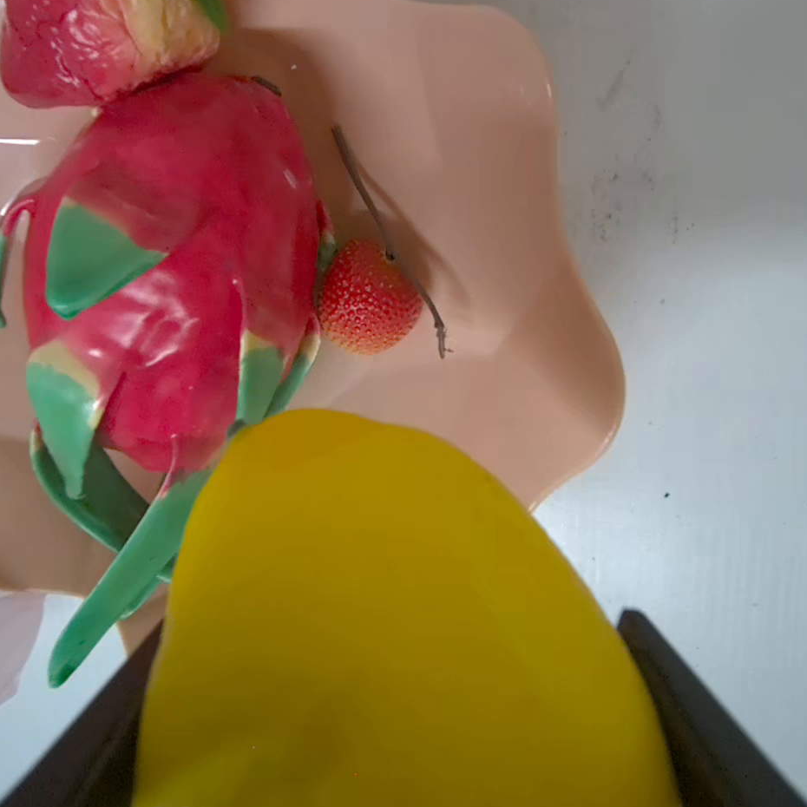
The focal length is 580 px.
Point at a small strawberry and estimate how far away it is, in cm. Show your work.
Position in the image: (364, 299)
Opposite edges: (325, 340), (399, 266)
Span in the image = √((399 − 325)² + (340 − 266)²) = 105 px
True span ≈ 3.7 cm
Distance from the camera = focal length × true span / span in the image = 580 × 3.7 / 105 = 20.4 cm
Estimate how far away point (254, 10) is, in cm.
20.2
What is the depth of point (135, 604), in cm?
17.4
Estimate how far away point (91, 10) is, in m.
0.175
